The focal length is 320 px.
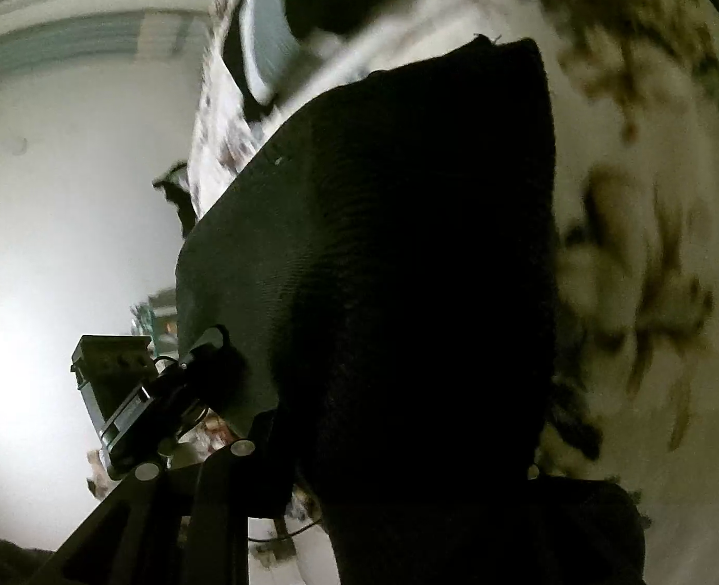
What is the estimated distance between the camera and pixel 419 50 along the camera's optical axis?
15.5 cm

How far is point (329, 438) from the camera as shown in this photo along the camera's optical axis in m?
0.086

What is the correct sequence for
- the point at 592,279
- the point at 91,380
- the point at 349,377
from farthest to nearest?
the point at 91,380, the point at 592,279, the point at 349,377

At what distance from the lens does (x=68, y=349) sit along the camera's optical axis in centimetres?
134.2

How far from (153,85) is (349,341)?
7.597 feet

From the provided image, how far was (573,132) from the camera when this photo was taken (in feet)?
0.348

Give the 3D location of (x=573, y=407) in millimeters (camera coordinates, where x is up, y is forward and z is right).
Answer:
(-54, 122, 104)

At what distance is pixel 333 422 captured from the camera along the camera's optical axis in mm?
86

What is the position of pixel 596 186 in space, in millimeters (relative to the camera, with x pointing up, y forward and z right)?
(45, 104, 102)

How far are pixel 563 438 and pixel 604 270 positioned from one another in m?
0.083

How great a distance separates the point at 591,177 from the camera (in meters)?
0.105

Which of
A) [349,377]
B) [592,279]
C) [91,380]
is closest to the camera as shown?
[349,377]

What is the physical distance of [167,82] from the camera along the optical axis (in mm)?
1478

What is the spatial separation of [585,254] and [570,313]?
27 millimetres

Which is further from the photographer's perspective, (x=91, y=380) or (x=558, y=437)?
(x=91, y=380)

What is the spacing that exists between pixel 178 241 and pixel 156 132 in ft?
2.432

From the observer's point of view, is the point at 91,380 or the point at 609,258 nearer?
the point at 609,258

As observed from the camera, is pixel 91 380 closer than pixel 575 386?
No

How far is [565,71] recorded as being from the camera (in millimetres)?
98

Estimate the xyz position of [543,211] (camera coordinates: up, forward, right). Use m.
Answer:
(0.022, 0.075, 0.050)

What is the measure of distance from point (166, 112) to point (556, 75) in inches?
87.11

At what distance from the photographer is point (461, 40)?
131 mm
